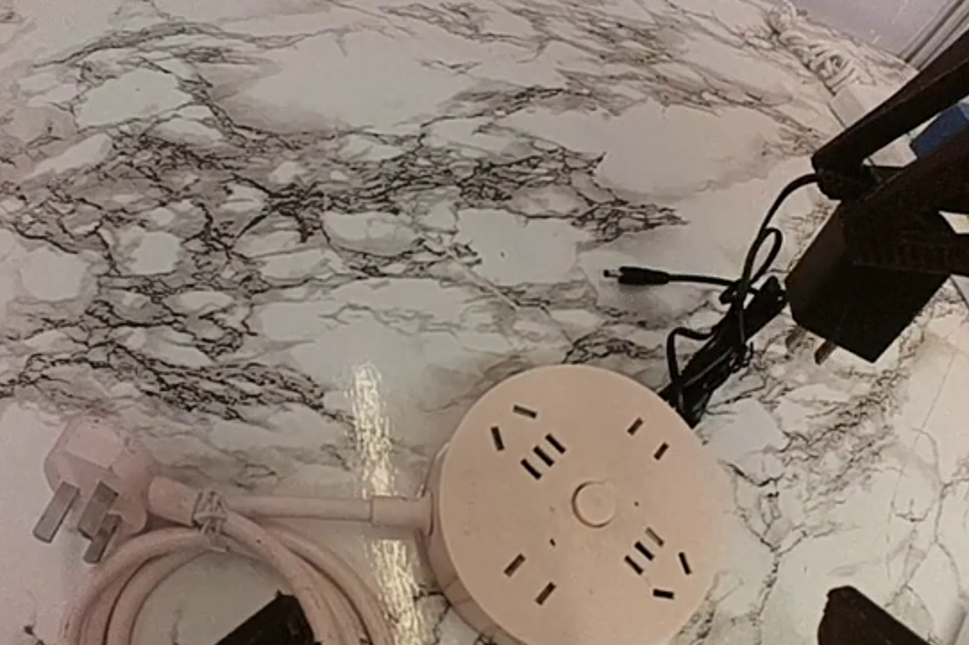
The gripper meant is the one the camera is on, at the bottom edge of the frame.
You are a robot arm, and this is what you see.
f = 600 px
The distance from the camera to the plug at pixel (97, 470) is 0.13 m.
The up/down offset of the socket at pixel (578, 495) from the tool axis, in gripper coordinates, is 0.04 m down.
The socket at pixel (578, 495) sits 0.09 m from the gripper's fingertips.
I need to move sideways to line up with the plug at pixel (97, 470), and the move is 0.13 m left.
